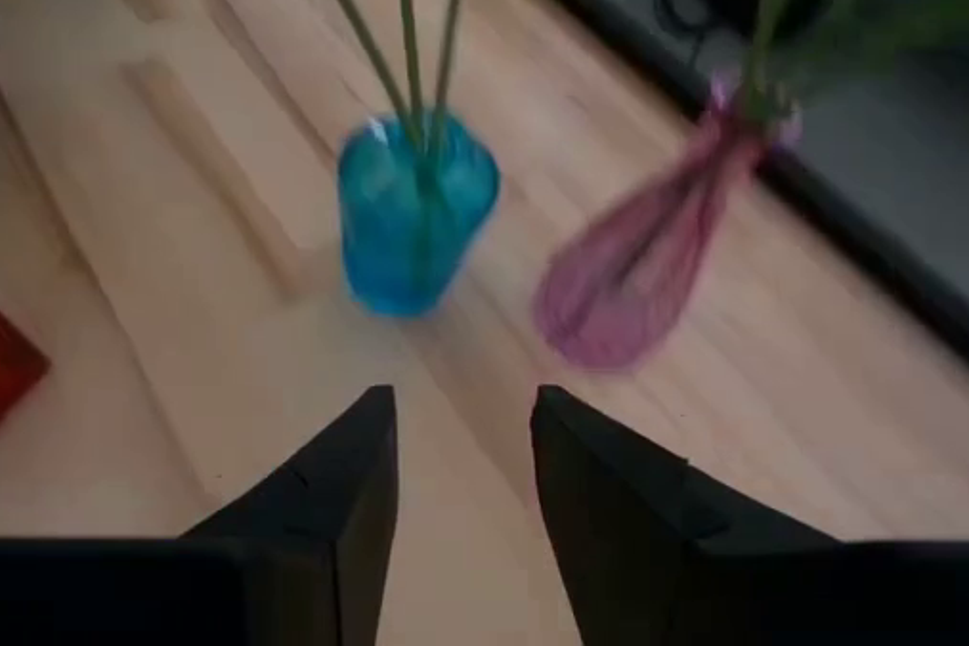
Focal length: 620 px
grip width for the teal vase at (415, 205) (millimeters) ... 63
